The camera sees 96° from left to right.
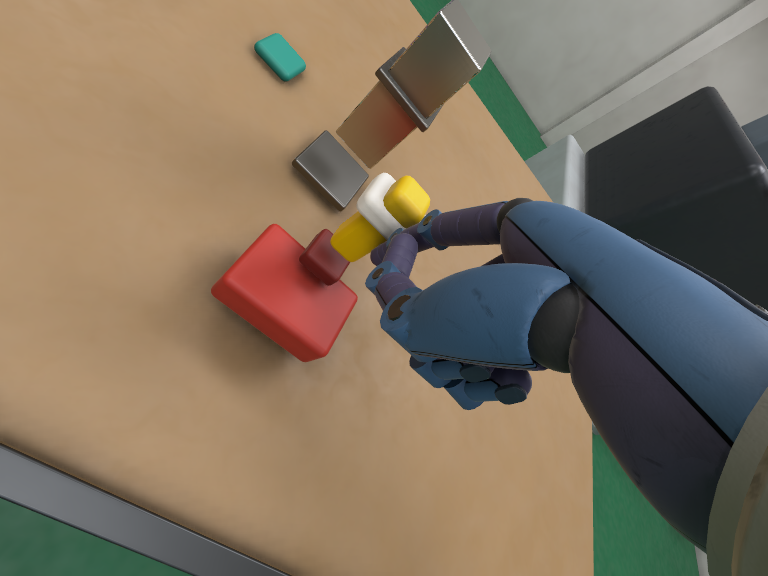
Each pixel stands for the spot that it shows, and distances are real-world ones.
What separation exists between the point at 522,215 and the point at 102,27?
397 millimetres

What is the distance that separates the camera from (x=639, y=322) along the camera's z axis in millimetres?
65

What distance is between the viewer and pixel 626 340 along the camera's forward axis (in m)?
0.065

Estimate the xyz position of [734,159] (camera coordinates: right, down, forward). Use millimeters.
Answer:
(1381, -506, 1358)

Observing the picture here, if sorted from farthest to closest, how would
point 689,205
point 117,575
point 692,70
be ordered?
point 692,70 → point 689,205 → point 117,575

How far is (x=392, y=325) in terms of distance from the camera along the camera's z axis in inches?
4.81

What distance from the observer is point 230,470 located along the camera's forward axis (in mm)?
261

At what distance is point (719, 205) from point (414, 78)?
175.1 centimetres

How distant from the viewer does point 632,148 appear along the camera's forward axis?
6.175 ft

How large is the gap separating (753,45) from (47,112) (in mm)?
4306

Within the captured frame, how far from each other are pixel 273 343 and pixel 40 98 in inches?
9.86

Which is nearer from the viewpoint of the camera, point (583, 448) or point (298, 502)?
point (298, 502)

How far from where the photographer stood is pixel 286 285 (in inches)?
10.62

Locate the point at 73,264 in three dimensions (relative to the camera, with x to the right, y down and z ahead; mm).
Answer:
(-214, -16, 237)

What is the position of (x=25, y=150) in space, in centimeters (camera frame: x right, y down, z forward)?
(-24.9, -9.5, 23.9)

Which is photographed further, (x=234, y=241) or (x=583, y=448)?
(x=583, y=448)

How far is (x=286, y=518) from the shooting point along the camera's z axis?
276mm

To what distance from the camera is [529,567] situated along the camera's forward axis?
1.438 ft

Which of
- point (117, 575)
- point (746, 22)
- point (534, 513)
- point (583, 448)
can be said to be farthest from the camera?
point (746, 22)

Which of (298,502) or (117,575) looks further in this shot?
(117,575)

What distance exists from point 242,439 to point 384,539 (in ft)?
0.557

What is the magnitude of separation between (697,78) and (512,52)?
1544 mm

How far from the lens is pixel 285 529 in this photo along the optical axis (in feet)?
0.895
